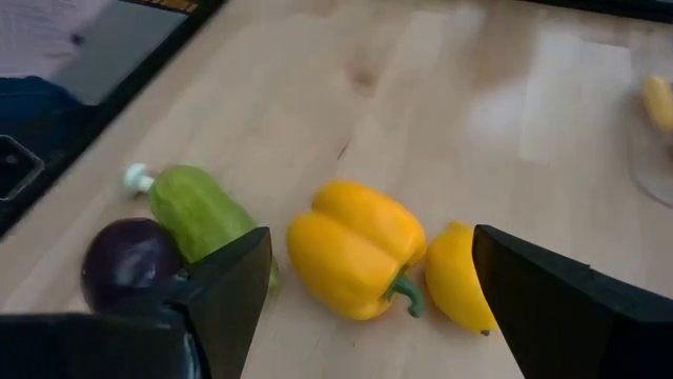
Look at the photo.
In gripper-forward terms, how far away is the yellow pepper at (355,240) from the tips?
Approx. 0.075 m.
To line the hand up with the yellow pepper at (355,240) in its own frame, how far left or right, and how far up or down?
0.002 m to the right, 0.038 m down.
